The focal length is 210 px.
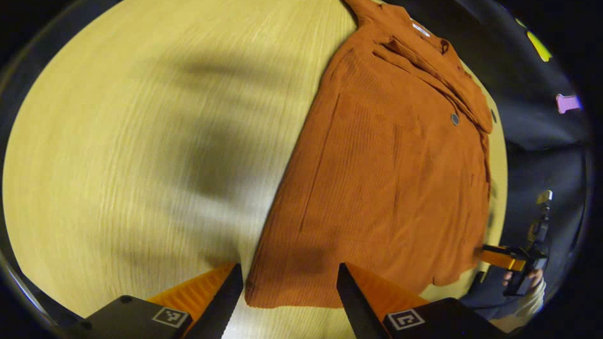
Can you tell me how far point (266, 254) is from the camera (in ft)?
0.53

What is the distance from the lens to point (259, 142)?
0.543 ft

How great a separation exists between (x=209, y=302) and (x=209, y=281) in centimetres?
2.6

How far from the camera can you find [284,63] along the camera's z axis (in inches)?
6.94

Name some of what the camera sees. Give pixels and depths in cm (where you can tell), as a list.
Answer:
- flat orange shirt (393, 168)
- wooden tabletop (143, 142): 13.6 cm

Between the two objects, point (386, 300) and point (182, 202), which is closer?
point (386, 300)

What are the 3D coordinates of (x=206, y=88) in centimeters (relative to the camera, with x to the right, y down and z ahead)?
(-8.2, -8.3, 15.5)

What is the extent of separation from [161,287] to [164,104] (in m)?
0.19

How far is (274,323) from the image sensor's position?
0.16m

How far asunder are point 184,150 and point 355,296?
0.17m

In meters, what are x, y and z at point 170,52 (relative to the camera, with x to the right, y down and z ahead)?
(-0.130, -0.139, 0.144)

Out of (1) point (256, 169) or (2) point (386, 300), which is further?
(1) point (256, 169)

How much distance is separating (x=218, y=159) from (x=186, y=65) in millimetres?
113

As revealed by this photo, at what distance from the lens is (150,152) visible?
5.43 inches

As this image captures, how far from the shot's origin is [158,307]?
0.186ft

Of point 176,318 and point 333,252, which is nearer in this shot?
point 176,318

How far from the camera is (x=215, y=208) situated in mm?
152

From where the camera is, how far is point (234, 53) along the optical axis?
164mm
